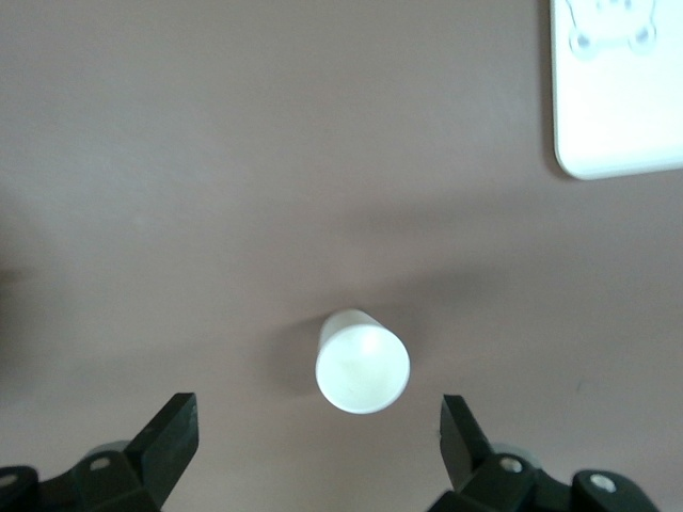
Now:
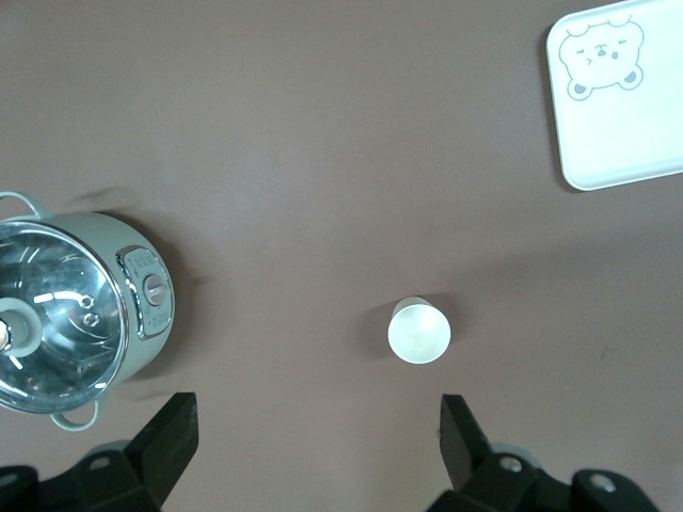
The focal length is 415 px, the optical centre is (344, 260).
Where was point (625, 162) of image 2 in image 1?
[627, 145]
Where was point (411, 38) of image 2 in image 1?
out of view
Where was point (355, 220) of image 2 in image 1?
[273, 193]
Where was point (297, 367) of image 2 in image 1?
hidden
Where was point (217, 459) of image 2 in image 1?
out of view
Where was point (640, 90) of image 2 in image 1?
[652, 53]
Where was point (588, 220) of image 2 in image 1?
[578, 216]
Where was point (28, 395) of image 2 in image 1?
out of view
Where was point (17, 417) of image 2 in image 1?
out of view
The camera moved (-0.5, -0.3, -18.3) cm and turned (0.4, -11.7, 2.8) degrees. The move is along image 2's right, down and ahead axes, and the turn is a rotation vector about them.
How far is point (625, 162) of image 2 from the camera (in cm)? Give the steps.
In image 1: (627, 145)
Lens distortion: small
Corrected for the turn = (627, 145) rotated by (-0.4, 11.7, -2.8) degrees = (765, 108)
Shift in x = 765 - 625 = 140 px
Pixels from centre = 765 - 344 = 421 px
Depth = (focal length * move right - pixels from centre * move ahead) / shift = (415 * (-0.5) - 421 * (-18.3)) / 140 = (-207.5 - (-7704.3)) / 140 = 7496.8 / 140 = 53.5 cm
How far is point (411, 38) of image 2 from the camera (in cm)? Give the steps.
In image 1: out of view, so can't triangulate
Depth ≈ 54.0 cm
